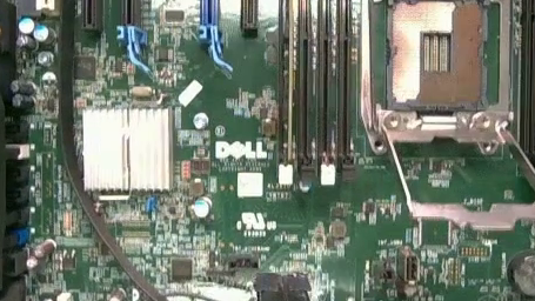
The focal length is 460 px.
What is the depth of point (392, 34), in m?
0.236
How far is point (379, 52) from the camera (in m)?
0.238
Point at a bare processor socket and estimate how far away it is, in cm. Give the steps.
Position in the image: (437, 47)
Endpoints: (436, 1), (436, 108)
Apparent size = 108 − 1 = 107 px
Real size ≈ 5.5 cm
Distance from the camera = focal length × real size / apparent size = 460 × 5.5 / 107 = 23.6 cm
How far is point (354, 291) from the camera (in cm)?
24.2
